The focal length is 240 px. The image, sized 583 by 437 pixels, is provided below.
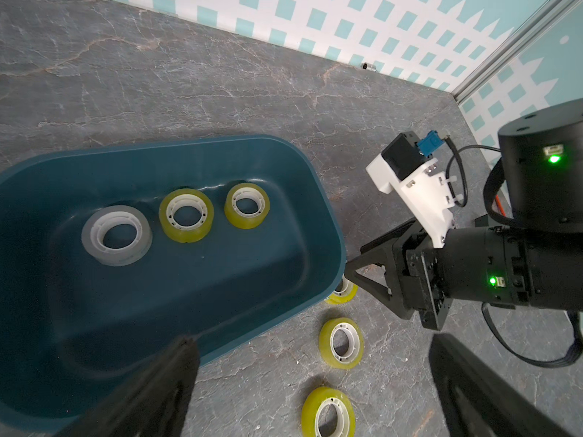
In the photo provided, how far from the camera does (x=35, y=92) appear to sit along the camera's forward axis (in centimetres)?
25.9

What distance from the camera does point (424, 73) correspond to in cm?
58.1

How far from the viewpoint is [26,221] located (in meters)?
0.192

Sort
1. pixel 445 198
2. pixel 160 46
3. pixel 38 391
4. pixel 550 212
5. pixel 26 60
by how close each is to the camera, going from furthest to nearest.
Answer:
1. pixel 160 46
2. pixel 26 60
3. pixel 445 198
4. pixel 38 391
5. pixel 550 212

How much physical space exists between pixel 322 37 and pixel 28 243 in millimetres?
502

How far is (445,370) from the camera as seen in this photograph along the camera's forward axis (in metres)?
0.083

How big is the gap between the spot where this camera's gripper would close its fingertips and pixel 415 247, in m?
0.154

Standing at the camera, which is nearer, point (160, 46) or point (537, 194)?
point (537, 194)

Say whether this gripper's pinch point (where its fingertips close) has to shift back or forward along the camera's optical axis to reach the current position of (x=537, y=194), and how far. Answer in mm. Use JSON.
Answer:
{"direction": "forward", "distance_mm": 39}

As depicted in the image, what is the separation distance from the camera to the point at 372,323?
29.3 centimetres

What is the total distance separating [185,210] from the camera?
0.263 m

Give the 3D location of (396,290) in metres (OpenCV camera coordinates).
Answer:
(0.096, 0.061, 0.216)

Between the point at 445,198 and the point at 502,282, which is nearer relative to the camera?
the point at 502,282

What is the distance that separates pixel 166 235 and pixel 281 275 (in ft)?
0.401

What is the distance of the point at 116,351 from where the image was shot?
20.5 cm

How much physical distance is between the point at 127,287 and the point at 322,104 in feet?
1.168

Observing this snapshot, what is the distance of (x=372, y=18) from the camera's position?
442 mm

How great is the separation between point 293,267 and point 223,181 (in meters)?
0.122

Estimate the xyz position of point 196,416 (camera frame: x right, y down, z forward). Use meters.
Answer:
(-0.076, 0.151, 0.210)

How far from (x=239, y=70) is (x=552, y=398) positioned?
0.663 meters

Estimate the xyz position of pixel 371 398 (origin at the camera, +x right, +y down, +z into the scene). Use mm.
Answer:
(87, 180, 260)

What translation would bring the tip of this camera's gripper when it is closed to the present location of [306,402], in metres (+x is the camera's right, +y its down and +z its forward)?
(0.008, 0.116, 0.140)

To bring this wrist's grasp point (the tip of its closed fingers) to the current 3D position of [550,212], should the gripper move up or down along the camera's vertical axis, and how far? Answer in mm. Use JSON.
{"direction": "up", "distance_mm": 51}

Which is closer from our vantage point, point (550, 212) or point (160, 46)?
point (550, 212)

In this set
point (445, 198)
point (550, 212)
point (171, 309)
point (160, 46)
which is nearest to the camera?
point (550, 212)

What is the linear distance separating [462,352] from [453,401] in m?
0.017

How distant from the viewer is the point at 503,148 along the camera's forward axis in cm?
15.4
